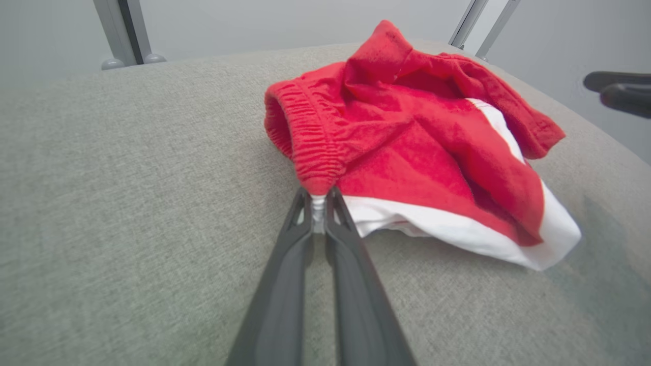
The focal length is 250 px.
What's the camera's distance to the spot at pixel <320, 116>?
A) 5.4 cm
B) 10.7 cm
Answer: B
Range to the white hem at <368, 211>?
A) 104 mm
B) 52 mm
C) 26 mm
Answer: A
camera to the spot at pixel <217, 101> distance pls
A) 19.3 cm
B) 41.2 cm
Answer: A
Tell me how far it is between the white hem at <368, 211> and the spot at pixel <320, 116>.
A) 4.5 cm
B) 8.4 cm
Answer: A
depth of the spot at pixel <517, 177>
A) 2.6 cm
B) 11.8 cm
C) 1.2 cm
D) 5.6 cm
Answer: B
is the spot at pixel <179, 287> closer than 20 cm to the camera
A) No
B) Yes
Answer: B
